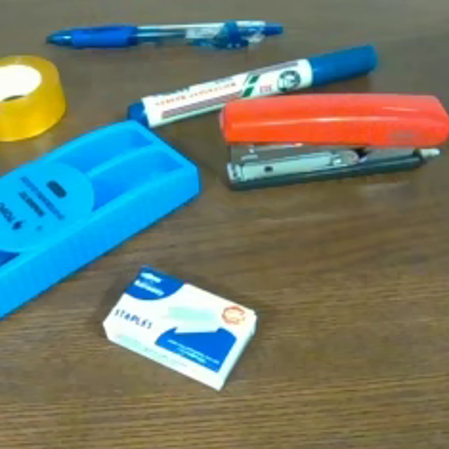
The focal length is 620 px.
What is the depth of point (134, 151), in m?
0.287
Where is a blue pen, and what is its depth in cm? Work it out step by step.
Location: (218, 35)
Endpoints: (50, 35), (276, 35)
Span in pixels = 276 - 50 = 226 px
Real span ~ 13.8 cm
Distance from the camera = focal length * real span / span in pixels = 620 * 13.8 / 226 = 37.9 cm
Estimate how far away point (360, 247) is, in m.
0.271
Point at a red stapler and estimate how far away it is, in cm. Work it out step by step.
Location: (308, 138)
Endpoints: (333, 94), (339, 176)
Span in pixels = sqrt((339 - 333)**2 + (176 - 94)**2) = 82 px
Real span ~ 3.8 cm
Distance from the camera = focal length * real span / span in pixels = 620 * 3.8 / 82 = 28.7 cm
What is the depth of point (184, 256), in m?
0.276
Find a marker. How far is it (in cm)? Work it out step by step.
Location: (283, 77)
Endpoints: (128, 117), (375, 56)
Span in pixels = sqrt((375 - 128)**2 + (117 - 56)**2) = 254 px
Real span ~ 13.9 cm
Distance from the camera = focal length * real span / span in pixels = 620 * 13.9 / 254 = 33.9 cm
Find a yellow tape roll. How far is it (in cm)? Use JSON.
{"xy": [12, 94], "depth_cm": 33.5}
